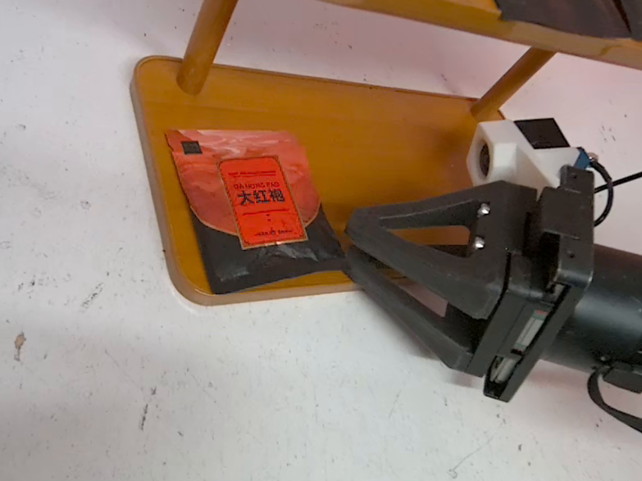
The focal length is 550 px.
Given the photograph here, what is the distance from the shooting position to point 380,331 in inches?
12.04

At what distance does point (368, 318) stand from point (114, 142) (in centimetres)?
16.0

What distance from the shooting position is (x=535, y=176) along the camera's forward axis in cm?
31.7

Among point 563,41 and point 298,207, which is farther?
point 298,207

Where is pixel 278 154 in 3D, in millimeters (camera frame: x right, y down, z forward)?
(-25, -43, 310)

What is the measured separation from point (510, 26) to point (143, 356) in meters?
0.191

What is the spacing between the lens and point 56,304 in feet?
0.728

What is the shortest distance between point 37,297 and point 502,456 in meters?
0.253

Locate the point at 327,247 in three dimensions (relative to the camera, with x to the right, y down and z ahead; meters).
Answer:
(0.002, 0.005, 0.293)

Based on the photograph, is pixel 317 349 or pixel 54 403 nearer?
pixel 54 403

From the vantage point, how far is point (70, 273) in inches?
9.14

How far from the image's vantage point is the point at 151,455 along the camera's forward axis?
213mm

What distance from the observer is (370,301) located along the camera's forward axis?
31.2 cm

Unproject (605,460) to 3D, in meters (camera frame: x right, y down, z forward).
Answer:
(0.177, 0.130, 0.348)

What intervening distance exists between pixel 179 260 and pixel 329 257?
0.263 feet

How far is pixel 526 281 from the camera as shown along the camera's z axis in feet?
0.782

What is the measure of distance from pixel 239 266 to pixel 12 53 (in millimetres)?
150

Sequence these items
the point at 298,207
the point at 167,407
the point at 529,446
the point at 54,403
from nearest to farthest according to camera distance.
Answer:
the point at 54,403, the point at 167,407, the point at 298,207, the point at 529,446

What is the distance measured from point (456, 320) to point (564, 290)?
6.2 centimetres

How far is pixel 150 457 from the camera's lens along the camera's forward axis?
0.212 m

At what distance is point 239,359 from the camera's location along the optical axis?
9.98 inches

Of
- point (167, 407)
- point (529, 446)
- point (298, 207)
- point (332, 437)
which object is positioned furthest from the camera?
point (529, 446)

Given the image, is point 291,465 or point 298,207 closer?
point 291,465
